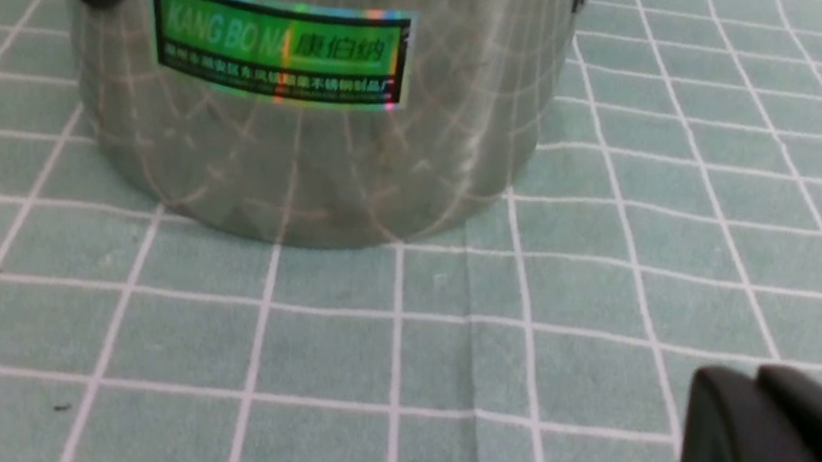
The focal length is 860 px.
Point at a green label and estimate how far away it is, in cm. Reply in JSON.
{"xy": [302, 53], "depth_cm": 27.3}
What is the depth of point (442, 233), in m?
0.354
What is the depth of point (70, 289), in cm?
30.2
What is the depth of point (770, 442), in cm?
9.4
